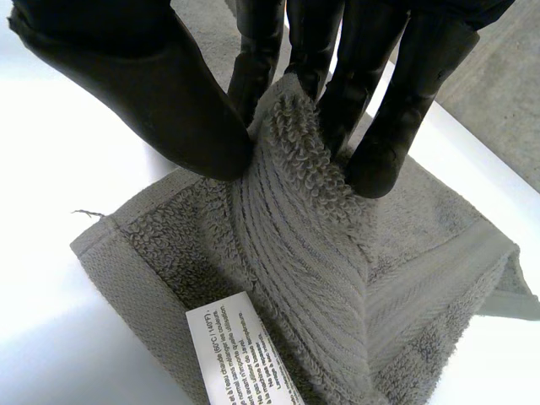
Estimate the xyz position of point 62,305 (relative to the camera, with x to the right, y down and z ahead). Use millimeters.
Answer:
(-120, 62, 194)

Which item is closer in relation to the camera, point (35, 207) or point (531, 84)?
point (35, 207)

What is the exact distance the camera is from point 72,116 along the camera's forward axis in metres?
0.269

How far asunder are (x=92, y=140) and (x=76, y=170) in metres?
0.032

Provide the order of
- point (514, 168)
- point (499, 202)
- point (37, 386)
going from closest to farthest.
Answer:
point (37, 386) < point (499, 202) < point (514, 168)

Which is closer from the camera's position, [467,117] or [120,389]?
[120,389]

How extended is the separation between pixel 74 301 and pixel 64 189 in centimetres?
8.2

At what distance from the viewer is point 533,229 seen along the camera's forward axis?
18.92 inches

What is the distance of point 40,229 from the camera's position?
21.3 cm

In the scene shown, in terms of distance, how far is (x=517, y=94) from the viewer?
57.8 cm

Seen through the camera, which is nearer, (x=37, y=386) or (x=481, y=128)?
(x=37, y=386)

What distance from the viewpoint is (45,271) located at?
0.201m

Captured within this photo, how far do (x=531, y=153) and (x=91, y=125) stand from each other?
0.680 meters

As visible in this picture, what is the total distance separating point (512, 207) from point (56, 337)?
23.08 inches

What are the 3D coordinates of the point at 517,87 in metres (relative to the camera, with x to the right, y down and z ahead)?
(0.439, -0.197, 0.576)

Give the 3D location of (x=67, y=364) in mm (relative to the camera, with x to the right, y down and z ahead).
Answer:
(-109, 90, 180)

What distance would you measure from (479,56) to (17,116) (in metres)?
0.714

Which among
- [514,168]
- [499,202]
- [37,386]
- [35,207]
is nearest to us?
[37,386]

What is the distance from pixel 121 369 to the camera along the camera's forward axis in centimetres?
18.9

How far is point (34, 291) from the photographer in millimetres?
193

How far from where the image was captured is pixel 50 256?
0.207 meters

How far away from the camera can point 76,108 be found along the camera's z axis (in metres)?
0.274
